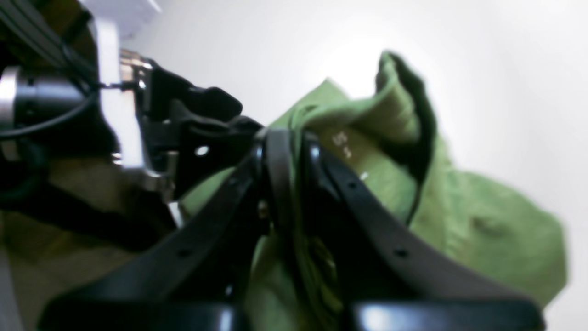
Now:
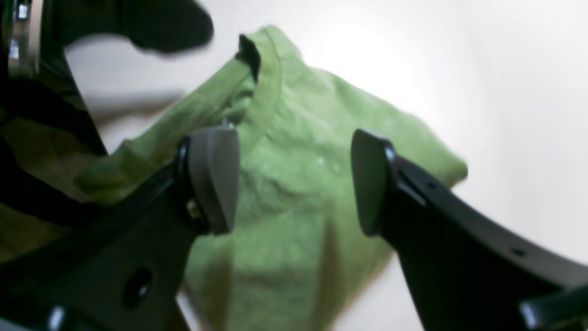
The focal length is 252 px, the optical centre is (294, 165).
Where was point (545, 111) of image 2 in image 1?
[578, 138]
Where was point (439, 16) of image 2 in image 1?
[468, 44]
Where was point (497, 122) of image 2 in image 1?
[530, 148]
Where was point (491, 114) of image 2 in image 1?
[524, 140]
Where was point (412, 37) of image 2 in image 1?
[443, 64]
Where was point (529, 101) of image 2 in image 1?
[562, 128]
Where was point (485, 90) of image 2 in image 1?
[517, 117]
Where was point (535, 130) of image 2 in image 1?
[569, 157]
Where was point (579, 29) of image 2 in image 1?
out of view
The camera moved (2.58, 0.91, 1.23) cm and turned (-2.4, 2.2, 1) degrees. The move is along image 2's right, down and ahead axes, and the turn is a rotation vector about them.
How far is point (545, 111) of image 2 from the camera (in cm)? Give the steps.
Same point in image 1: (578, 138)
Lens distortion: too large to triangulate
Depth by eye ≈ 22.1 cm
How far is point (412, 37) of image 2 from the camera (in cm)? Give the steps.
Same point in image 1: (443, 64)
Lens distortion: small
Corrected for the turn = (443, 64) rotated by (2.4, -2.2, -1) degrees = (431, 51)
Shift in x = 431 - 412 = 19 px
Pixels from centre = 431 - 294 = 137 px
Depth = (focal length × move right - pixels from centre × move ahead) / shift = (252 × 2.58 - 137 × 1.23) / 19 = (650.16 - 168.51) / 19 = 481.65 / 19 = 25.3 cm
